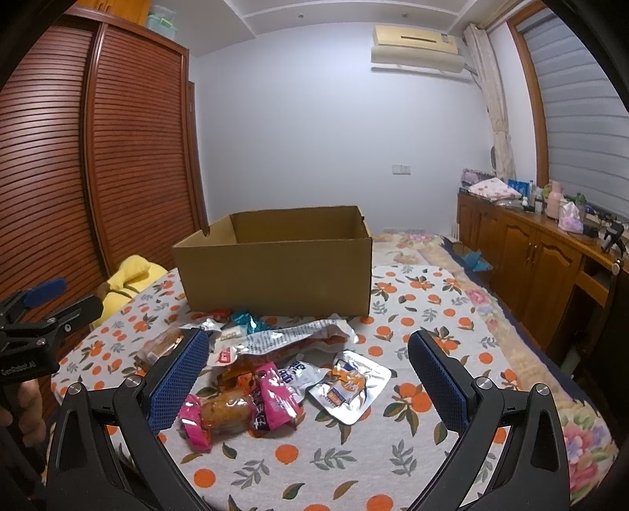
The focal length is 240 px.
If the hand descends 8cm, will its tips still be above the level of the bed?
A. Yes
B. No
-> A
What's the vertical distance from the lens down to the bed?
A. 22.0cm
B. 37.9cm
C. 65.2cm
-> A
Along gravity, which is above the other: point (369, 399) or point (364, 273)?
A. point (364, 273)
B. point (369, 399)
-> A
